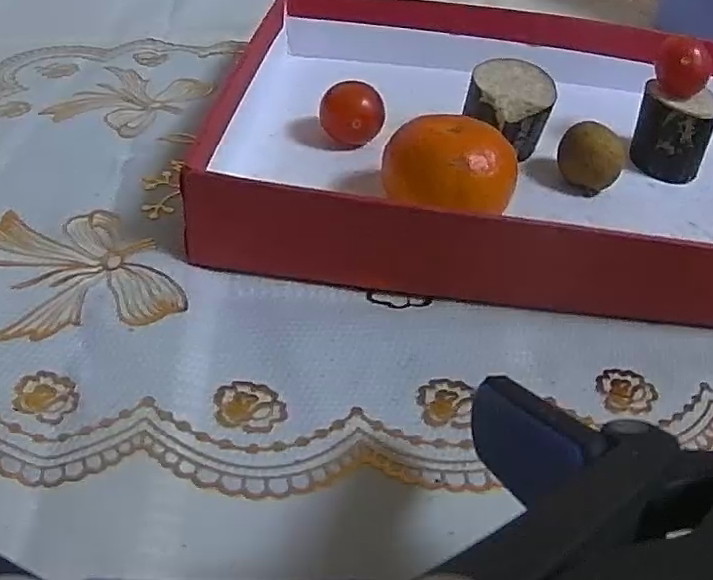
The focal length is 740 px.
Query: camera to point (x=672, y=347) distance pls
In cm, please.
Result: 21.6 cm.
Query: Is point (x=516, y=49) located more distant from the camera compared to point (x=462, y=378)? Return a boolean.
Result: True
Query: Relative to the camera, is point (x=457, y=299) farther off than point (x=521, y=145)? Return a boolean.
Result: False
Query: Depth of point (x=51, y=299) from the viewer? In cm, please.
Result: 20.5 cm.
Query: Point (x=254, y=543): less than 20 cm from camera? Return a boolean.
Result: True
